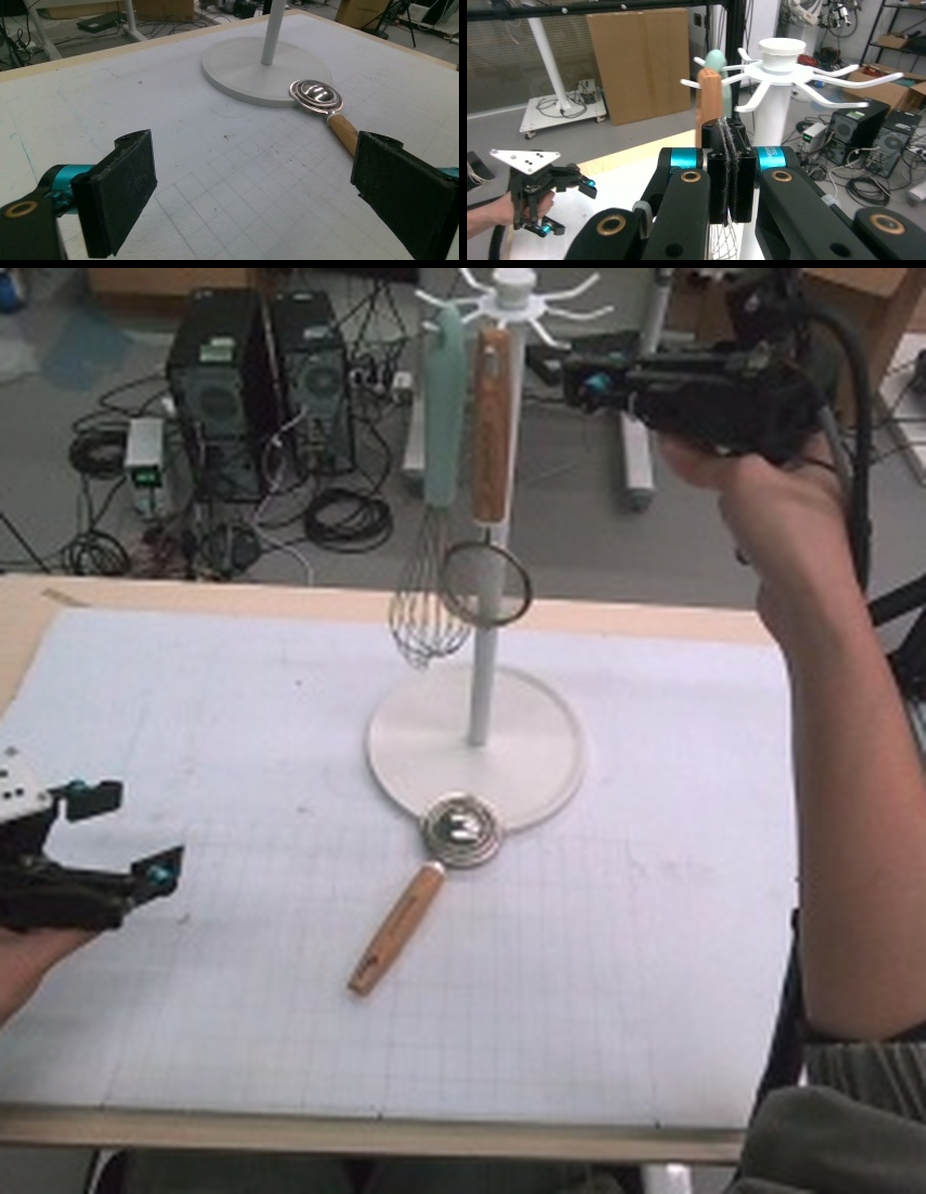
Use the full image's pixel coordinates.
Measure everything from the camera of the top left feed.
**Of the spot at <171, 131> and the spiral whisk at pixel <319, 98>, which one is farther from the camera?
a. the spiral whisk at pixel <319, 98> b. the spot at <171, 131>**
a. the spiral whisk at pixel <319, 98>

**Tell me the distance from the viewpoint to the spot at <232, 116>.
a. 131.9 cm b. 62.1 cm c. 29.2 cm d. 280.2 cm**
c. 29.2 cm

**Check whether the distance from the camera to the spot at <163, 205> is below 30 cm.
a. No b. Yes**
b. Yes

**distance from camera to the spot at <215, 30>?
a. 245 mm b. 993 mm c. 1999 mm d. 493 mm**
d. 493 mm

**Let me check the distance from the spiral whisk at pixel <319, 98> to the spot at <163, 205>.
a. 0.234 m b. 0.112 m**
a. 0.234 m

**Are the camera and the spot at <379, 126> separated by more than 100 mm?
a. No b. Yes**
b. Yes

